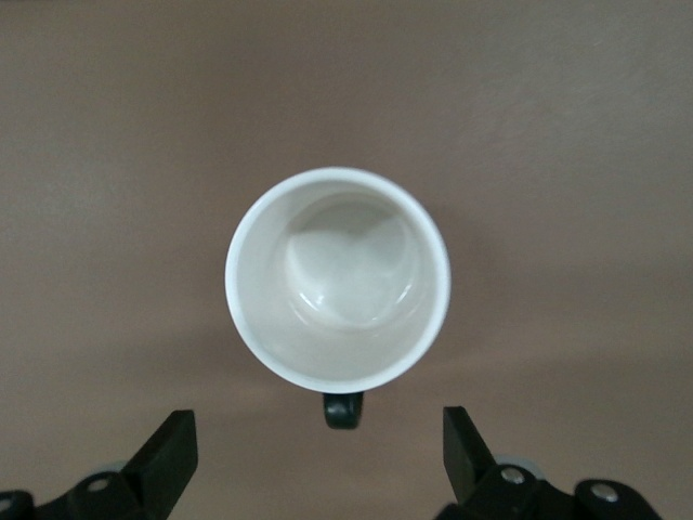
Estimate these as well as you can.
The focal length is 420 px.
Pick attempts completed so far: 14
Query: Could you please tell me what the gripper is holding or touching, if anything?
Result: Nothing
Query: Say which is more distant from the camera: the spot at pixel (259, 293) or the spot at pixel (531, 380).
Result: spot at pixel (531, 380)
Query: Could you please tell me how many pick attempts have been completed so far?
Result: 14 pick attempts
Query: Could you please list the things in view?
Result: A mug with a white interior and a dark handle, a plain brownish surface, and two black gripper fingers are in view.
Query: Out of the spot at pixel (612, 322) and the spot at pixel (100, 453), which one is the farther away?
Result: spot at pixel (100, 453)
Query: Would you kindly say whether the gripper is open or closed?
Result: The gripper is open.
